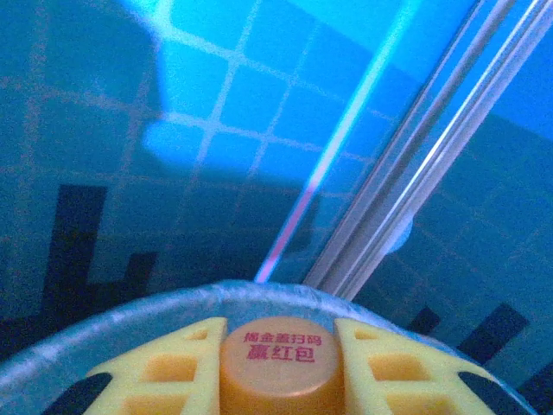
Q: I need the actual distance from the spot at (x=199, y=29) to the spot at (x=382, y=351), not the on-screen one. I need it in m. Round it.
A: Around 0.14 meters, point to point.
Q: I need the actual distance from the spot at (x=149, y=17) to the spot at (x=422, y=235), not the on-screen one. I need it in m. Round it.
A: Around 0.25 meters, point to point.
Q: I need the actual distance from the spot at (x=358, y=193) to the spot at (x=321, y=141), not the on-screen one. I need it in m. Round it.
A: Around 0.08 meters, point to point.
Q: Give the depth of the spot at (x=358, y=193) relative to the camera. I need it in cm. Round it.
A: About 29 centimeters from the camera.
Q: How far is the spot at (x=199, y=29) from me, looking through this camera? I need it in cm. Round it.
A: The camera is 14 centimeters from the spot at (x=199, y=29).
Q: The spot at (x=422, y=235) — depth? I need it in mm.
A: Maybe 287 millimeters.
